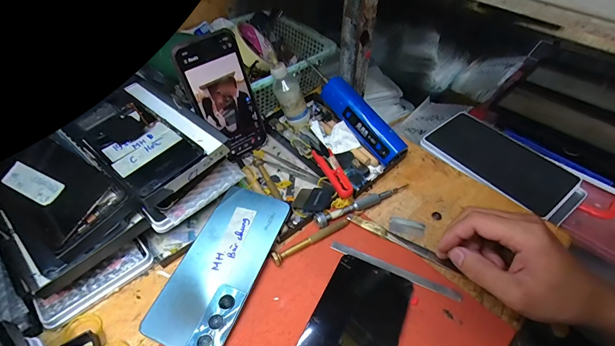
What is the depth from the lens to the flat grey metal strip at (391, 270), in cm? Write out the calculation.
Edge pixels: (331, 244), (462, 298)
Actual size across the view ≈ 14.0 cm
Apparent size = √((462 - 331)² + (298 - 244)²) = 142 px
Focal length ≈ 330 px
Distance = focal length × actual size / apparent size = 330 × 14.0 / 142 = 32.5 cm
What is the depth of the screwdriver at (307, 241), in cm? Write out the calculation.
Edge pixels: (272, 261), (345, 218)
Actual size across the view ≈ 8.8 cm
Apparent size = √((345 - 272)² + (261 - 218)²) = 85 px
Distance = focal length × actual size / apparent size = 330 × 8.8 / 85 = 34.2 cm
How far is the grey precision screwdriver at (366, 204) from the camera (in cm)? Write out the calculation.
Edge pixels: (314, 221), (408, 186)
Actual size across the view ≈ 11.3 cm
Apparent size = √((408 - 314)² + (221 - 186)²) = 100 px
Distance = focal length × actual size / apparent size = 330 × 11.3 / 100 = 37.3 cm
